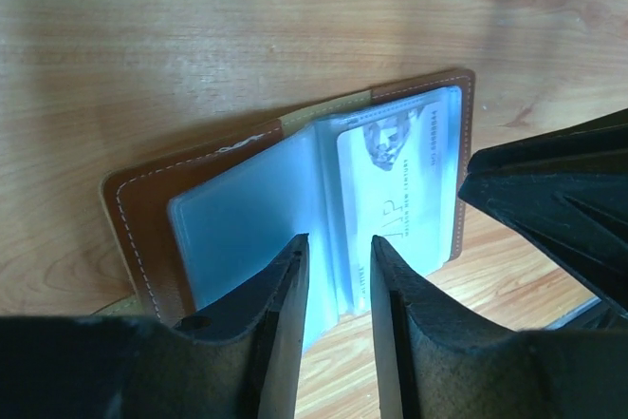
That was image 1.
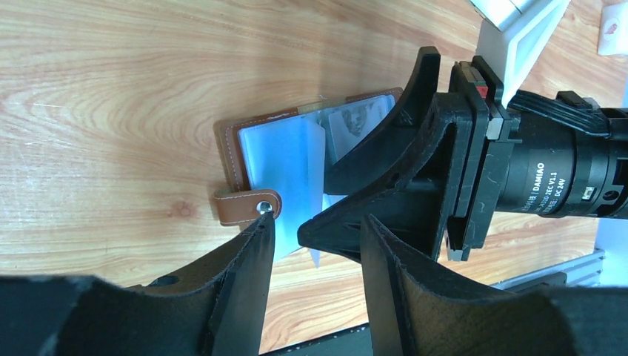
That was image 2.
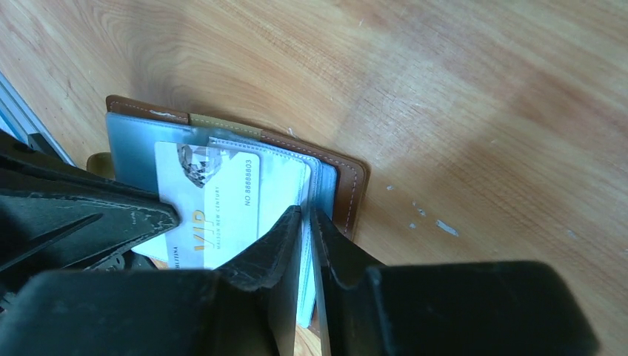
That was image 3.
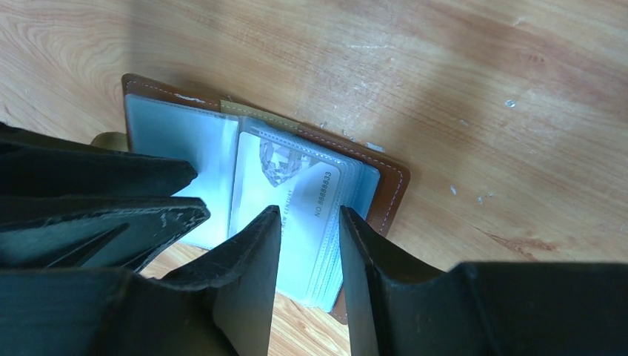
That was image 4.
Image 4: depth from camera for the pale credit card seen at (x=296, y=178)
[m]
0.153
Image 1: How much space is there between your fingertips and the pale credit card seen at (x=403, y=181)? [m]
0.044
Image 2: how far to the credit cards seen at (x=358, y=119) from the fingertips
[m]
0.123
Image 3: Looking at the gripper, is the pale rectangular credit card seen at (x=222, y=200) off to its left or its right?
left
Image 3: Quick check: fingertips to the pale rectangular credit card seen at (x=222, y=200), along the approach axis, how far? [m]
0.015
